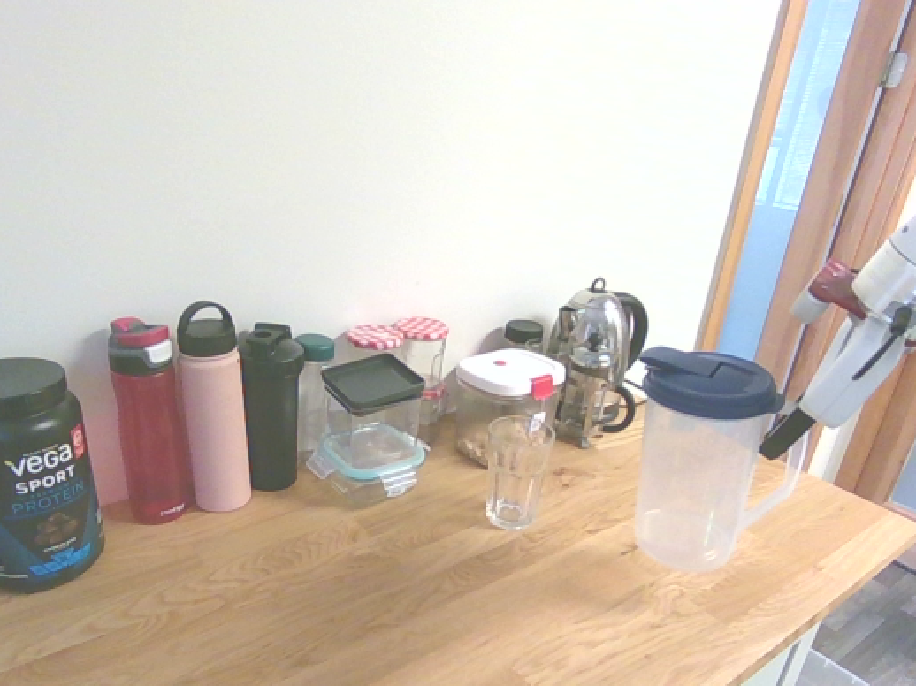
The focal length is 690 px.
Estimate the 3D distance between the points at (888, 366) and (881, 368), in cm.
0.5
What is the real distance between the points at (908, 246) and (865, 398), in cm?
12.0
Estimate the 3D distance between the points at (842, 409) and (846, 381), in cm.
2.3
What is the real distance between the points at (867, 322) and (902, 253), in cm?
5.6
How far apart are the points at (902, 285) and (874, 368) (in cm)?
7.2
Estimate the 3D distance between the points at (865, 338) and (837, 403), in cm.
5.2
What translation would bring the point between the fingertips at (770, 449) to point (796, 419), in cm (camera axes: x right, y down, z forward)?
0.1, -2.9, -4.7
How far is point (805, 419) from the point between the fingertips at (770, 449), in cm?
6.0
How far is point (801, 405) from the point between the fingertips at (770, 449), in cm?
14.1
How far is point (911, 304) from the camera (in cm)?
52.3
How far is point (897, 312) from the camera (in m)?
0.530
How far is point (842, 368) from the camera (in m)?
0.522
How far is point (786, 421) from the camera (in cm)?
64.0
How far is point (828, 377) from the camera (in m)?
0.529
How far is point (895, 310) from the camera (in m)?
0.531
